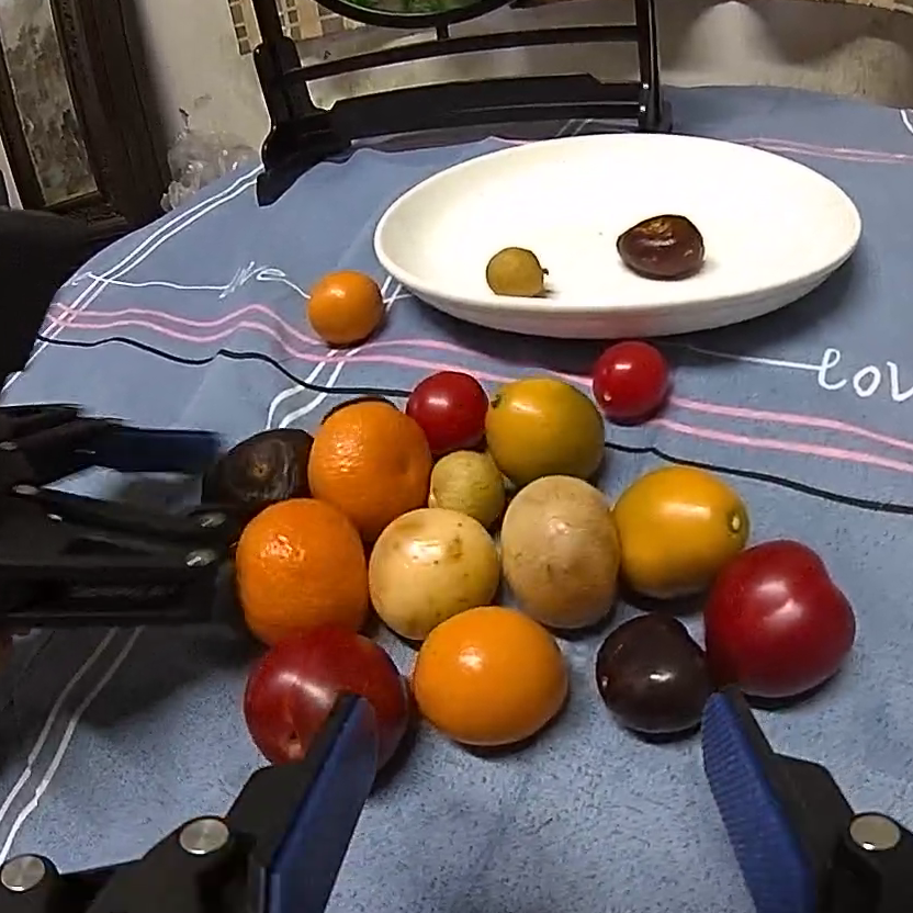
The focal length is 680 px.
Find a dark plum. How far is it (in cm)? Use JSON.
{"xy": [650, 672], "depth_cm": 15.7}
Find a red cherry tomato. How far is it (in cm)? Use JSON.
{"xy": [629, 380], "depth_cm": 24.2}
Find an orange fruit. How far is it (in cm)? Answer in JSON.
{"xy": [489, 677], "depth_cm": 15.4}
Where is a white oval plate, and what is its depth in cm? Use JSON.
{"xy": [420, 252], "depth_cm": 34.7}
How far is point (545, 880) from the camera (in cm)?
14.5
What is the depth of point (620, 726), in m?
0.170
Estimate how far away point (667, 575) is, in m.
0.179
